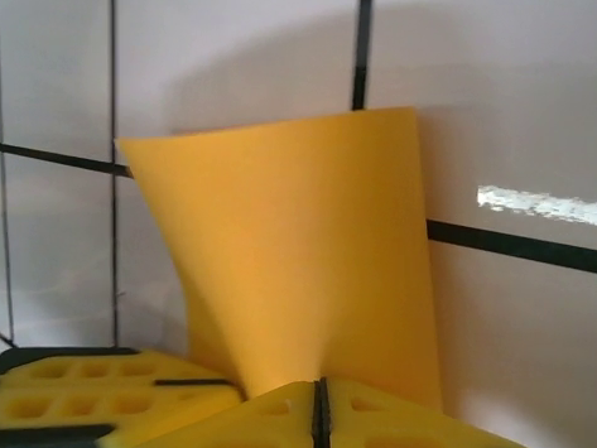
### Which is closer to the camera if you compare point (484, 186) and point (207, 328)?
The closer one is point (484, 186).

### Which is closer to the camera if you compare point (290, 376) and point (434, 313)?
The closer one is point (434, 313).

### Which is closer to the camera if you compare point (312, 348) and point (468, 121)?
The closer one is point (468, 121).

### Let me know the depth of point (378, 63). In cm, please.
Somewhere near 10.3 cm.

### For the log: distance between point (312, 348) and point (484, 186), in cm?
I get 5.4 cm.

